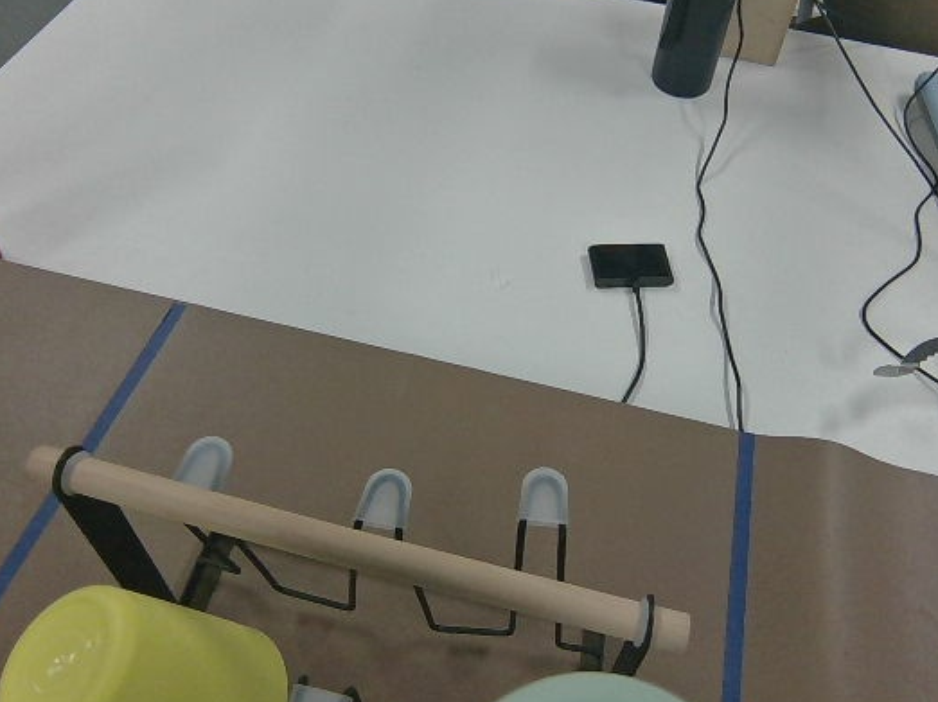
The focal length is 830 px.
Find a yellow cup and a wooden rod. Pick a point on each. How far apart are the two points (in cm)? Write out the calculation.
Yellow cup: pixel (119, 670), depth ≈ 28.1 cm
Wooden rod: pixel (486, 582), depth ≈ 29.9 cm
Offset across the image ≈ 12.5 cm
Depth offset = 29.9 - 28.1 = 1.8 cm
Distance = √(offset across the image² + depth offset²) = √(12.5² + 1.8²) = 12.6 cm
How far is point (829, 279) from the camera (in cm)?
80.1
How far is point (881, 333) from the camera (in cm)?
76.4
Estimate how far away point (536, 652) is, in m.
0.457
